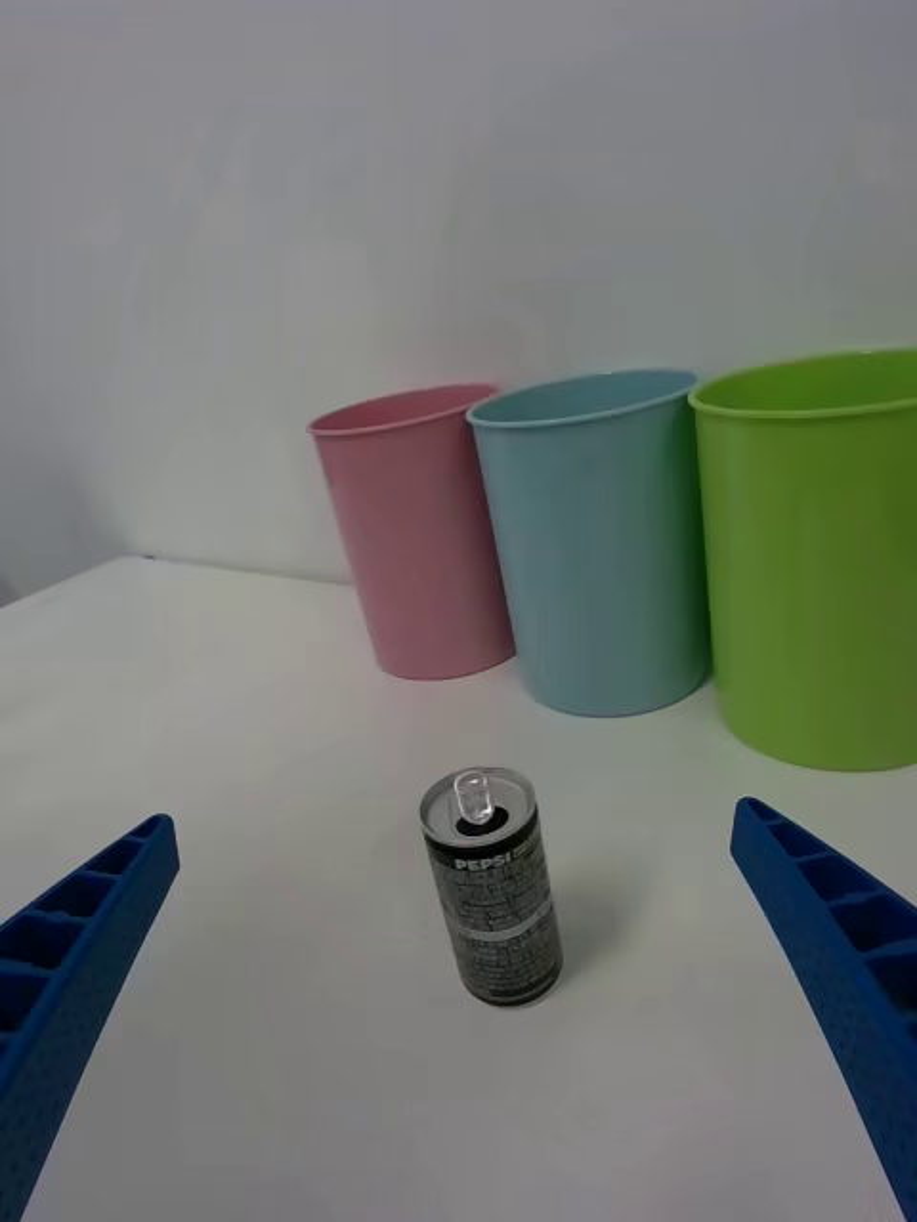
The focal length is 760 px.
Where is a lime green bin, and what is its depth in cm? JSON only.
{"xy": [810, 503], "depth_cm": 39.1}
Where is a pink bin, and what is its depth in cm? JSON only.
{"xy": [409, 499], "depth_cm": 58.1}
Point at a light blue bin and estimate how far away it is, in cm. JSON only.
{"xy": [597, 510], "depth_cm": 48.4}
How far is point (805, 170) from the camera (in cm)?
46.6
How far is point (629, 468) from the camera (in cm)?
47.0
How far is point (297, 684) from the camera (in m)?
0.695
